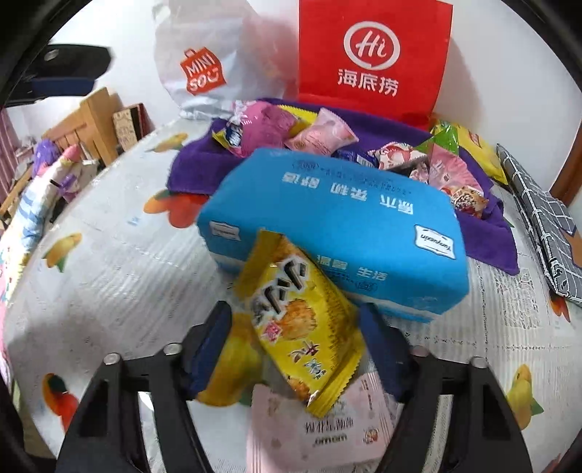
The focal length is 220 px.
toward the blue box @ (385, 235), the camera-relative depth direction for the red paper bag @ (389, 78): closer
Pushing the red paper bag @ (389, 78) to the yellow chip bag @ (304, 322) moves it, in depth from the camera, closer
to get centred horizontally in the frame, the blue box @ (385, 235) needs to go left.
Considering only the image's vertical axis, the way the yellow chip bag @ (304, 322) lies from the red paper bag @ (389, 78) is down.
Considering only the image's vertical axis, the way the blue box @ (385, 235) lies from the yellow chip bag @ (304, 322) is up.
